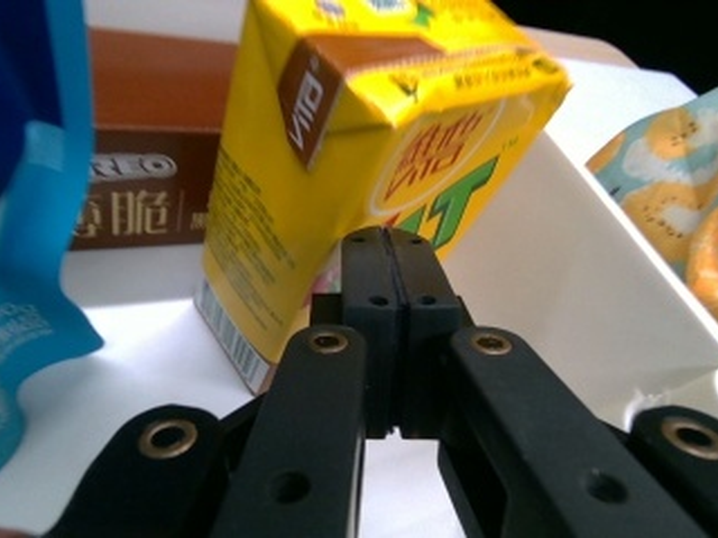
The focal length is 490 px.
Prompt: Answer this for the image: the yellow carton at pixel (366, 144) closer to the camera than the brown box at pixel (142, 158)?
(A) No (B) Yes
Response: B

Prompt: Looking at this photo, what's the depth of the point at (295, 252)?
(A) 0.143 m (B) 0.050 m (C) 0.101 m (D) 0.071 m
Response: C

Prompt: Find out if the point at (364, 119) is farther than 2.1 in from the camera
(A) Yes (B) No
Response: A

